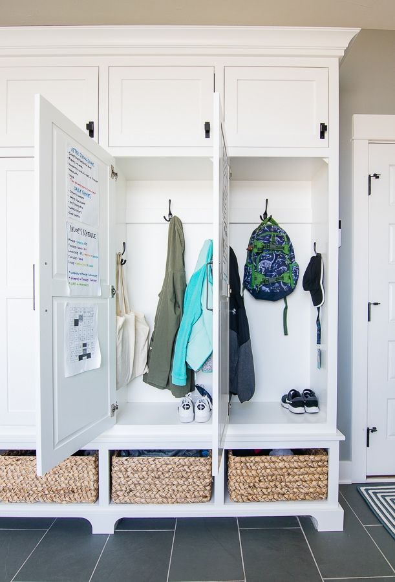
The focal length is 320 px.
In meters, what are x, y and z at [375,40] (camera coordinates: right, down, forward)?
(1.10, -1.55, 1.98)

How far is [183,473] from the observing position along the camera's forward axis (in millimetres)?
1598

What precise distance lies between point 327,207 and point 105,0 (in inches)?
61.2

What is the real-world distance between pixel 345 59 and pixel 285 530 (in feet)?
8.89

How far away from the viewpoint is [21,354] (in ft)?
5.33

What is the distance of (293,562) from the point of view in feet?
4.63

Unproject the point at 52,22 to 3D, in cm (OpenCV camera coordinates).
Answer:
(-81, -149, 178)

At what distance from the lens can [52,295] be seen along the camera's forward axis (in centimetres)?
122

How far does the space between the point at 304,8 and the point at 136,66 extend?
93 centimetres

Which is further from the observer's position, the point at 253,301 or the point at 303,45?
the point at 253,301

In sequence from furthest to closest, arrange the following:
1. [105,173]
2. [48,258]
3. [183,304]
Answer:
[183,304], [105,173], [48,258]

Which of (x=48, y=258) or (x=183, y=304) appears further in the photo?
(x=183, y=304)

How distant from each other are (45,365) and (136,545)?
40.3 inches

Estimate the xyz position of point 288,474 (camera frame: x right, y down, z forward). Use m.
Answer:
(0.46, 0.92, 1.61)

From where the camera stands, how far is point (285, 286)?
192cm

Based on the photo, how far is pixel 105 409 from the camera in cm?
157

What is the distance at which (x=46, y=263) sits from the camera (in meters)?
1.18

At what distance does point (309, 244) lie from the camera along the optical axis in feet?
6.55

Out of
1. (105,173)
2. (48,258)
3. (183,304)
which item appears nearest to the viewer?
(48,258)

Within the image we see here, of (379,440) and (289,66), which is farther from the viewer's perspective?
(379,440)

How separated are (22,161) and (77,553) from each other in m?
1.89

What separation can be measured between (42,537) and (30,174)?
181 cm

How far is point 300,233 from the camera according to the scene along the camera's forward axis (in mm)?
1999
